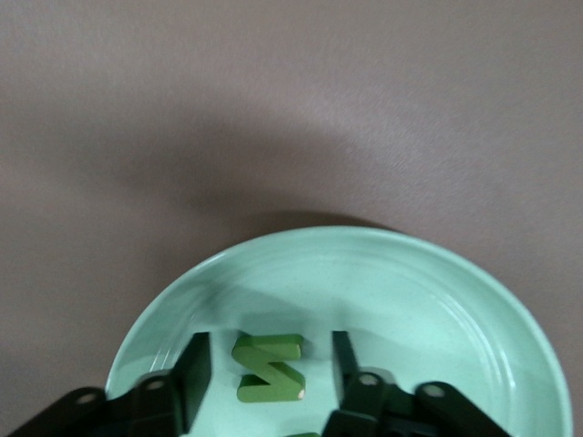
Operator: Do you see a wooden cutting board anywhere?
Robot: no
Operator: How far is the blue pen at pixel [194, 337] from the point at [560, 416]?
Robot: not in view
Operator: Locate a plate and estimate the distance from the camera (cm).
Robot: [410, 291], 15.5 centimeters
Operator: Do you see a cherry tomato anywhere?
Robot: no
